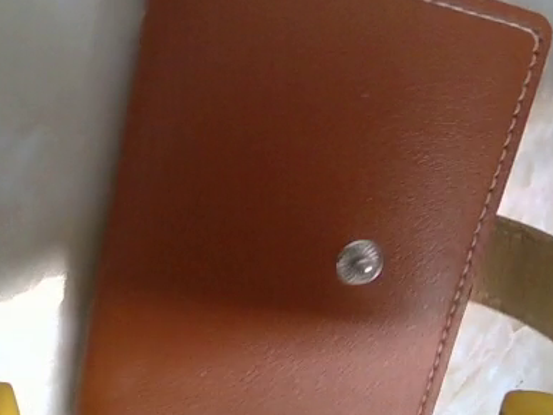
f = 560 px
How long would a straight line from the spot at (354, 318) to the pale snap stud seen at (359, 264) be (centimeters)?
The 3D distance between the spot at (354, 318) and the pale snap stud seen at (359, 264) comes to 1.1 cm.
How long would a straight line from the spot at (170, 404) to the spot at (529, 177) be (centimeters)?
The 3D distance between the spot at (170, 404) and the spot at (529, 177) comes to 17.9 cm.
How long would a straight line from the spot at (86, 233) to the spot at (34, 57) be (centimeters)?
The 3D distance between the spot at (86, 233) and the spot at (34, 57) comes to 3.4 cm.
